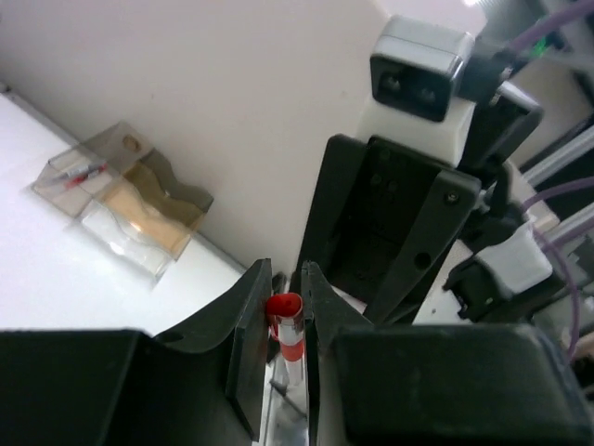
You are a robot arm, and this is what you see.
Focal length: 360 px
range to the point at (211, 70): 27 inches
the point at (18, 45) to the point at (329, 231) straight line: 31 inches
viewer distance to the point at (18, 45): 26 inches
